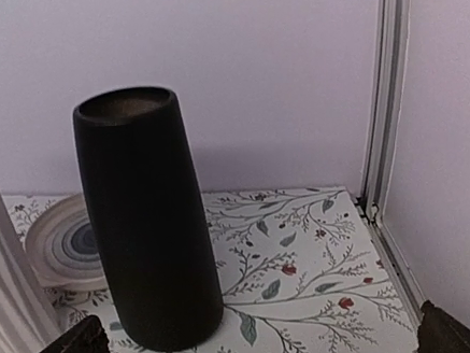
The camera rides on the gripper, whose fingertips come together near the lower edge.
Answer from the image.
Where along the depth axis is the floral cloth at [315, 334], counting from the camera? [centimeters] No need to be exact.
About 30 cm
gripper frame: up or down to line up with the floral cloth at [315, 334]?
Down
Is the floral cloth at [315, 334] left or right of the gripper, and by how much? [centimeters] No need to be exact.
5 cm right
